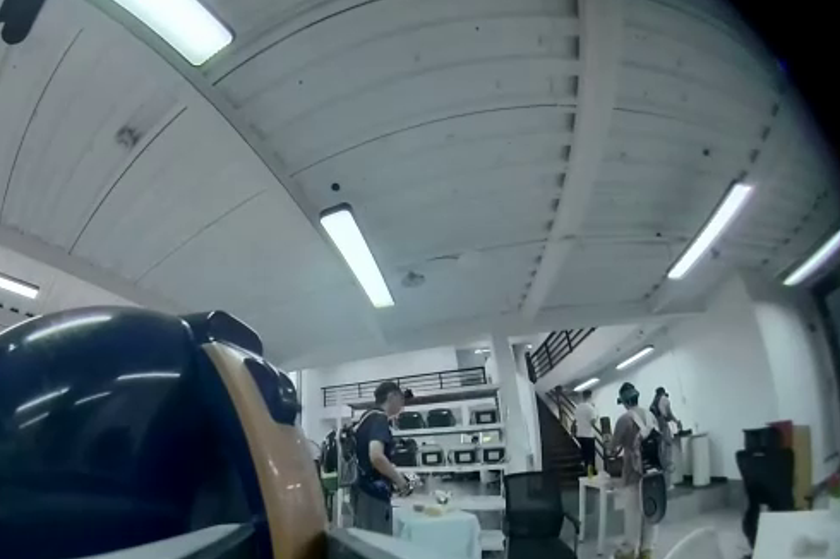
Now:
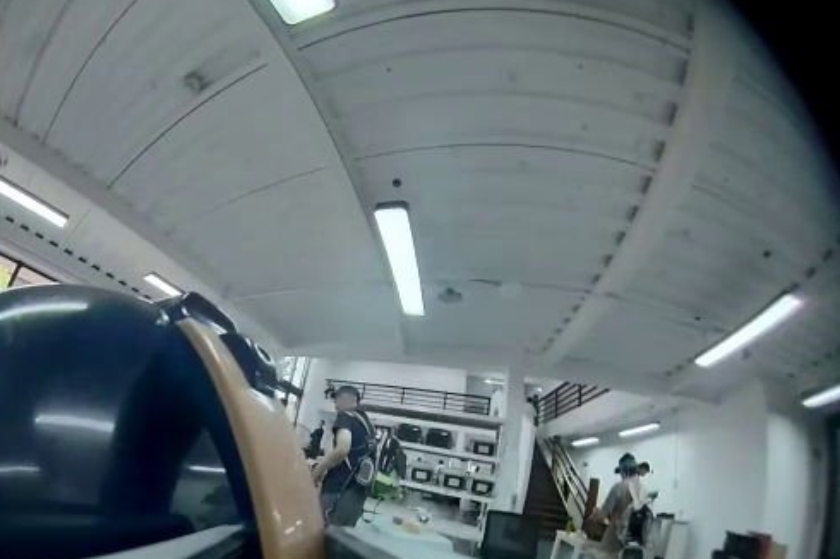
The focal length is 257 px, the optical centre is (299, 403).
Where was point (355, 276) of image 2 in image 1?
[321, 284]
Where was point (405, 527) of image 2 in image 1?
[426, 512]
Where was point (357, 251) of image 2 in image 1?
[316, 259]
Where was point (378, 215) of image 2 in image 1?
[324, 221]
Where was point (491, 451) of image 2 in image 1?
[493, 418]
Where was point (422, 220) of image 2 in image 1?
[368, 215]
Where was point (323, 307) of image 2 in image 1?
[298, 320]
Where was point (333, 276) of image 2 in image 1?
[300, 289]
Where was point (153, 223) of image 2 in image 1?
[119, 278]
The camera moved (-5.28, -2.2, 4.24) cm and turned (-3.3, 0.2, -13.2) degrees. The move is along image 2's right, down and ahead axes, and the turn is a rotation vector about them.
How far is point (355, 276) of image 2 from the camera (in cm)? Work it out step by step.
In image 1: (321, 284)
Lens distortion: too large to triangulate
Depth by eye ≈ 229.9 cm
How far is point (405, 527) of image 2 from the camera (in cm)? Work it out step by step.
In image 1: (426, 512)
Lens distortion: too large to triangulate
Depth by eye ≈ 201.8 cm
